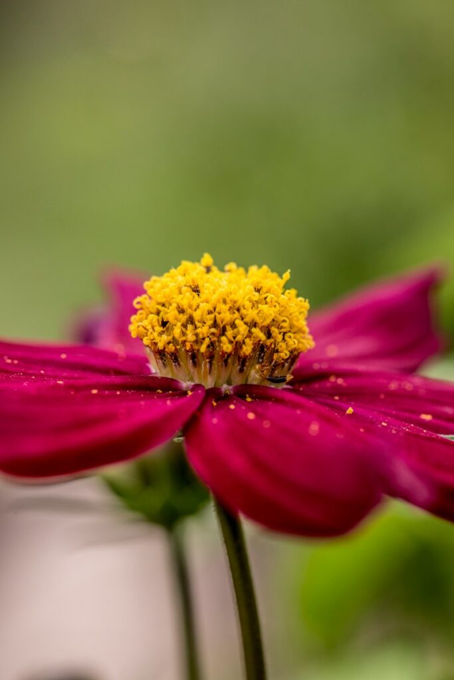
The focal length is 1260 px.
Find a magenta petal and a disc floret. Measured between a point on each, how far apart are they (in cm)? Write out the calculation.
Magenta petal: pixel (283, 461), depth ≈ 9.4 cm
Disc floret: pixel (222, 324), depth ≈ 11.3 cm
Gap across the image ≈ 1.1 cm
Depth gap = 11.3 - 9.4 = 1.9 cm
Total distance = √(gap across the image² + depth gap²) = √(1.1² + 1.9²) = 2.2 cm
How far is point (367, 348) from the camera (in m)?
0.134
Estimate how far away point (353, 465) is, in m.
0.090
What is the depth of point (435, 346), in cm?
13.4
